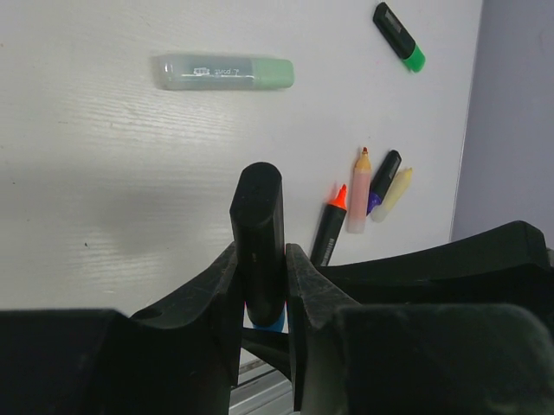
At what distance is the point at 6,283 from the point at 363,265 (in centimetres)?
20.5

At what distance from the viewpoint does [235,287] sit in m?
0.114

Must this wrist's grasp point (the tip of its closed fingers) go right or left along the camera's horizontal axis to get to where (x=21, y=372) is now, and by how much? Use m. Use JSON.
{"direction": "left", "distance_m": 0.018}

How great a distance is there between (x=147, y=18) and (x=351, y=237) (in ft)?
1.011

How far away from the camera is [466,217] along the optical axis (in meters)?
0.658

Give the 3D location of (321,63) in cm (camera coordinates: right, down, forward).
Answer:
(4.3, -15.0, 34.1)

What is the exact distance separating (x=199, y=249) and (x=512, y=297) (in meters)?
0.218

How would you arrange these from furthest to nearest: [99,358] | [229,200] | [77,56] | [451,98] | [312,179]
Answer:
[451,98], [312,179], [229,200], [77,56], [99,358]

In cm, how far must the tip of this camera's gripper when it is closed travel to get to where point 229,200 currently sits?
15.0

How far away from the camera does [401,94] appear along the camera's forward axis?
0.444 metres

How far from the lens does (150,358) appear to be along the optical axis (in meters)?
0.049

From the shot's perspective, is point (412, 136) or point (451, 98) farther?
point (451, 98)

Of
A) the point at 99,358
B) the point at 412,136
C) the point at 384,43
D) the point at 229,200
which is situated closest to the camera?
the point at 99,358

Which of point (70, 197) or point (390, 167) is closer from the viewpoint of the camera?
point (70, 197)

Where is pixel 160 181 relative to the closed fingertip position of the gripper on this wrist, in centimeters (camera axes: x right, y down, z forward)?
(-8.2, -3.9, 10.0)

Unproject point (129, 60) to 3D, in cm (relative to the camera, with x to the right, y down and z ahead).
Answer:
(-10.0, -10.1, 22.3)

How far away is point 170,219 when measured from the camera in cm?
26.0

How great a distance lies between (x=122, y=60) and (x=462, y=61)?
54.1 centimetres

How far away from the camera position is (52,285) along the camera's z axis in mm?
213

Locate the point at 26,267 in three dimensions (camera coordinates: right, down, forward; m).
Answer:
(-0.153, 0.034, 0.203)

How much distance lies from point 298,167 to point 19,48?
229 millimetres

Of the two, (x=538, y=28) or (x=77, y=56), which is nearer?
(x=77, y=56)

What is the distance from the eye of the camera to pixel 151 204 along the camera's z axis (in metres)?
0.248

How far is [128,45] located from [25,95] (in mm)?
70

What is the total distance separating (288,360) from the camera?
5.83 inches

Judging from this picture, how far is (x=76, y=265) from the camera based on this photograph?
8.69 inches

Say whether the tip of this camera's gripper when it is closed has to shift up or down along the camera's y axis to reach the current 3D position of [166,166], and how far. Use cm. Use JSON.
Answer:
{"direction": "up", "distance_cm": 5.0}
